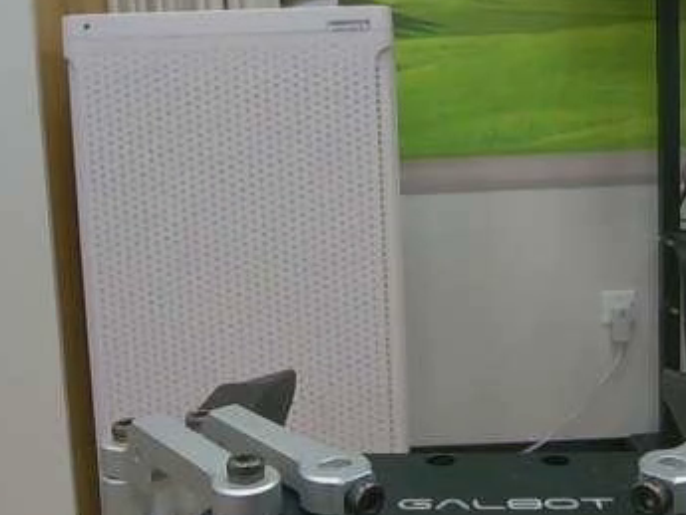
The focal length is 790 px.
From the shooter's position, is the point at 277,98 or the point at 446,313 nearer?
the point at 277,98

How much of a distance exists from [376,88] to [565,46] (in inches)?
26.59

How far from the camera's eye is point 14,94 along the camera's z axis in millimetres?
1409

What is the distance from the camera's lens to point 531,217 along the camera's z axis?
72.55 inches

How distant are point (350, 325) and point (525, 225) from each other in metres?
0.652

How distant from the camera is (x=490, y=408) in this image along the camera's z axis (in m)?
1.935

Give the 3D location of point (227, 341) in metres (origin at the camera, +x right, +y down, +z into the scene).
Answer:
(-0.196, 0.144, 1.419)

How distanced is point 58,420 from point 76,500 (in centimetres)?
15.3

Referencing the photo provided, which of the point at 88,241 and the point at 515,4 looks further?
the point at 515,4

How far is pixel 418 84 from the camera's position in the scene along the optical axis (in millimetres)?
1817

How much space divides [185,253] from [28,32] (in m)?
0.464

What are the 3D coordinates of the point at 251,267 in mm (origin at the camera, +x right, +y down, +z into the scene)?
(-154, 15, 1393)

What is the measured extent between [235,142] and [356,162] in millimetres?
209

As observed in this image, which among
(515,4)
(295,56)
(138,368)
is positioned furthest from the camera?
(515,4)

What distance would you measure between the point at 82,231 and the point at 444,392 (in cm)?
95.3

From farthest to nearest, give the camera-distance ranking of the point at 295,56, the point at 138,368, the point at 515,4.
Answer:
the point at 515,4 > the point at 138,368 > the point at 295,56

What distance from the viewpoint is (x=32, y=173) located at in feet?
4.687

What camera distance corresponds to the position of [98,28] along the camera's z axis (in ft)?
4.417

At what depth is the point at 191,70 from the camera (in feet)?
4.408

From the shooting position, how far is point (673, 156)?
1651 millimetres

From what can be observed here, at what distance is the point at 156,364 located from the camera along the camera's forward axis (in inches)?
56.71

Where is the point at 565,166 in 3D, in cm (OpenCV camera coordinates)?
(53.2, -21.8, 181.2)
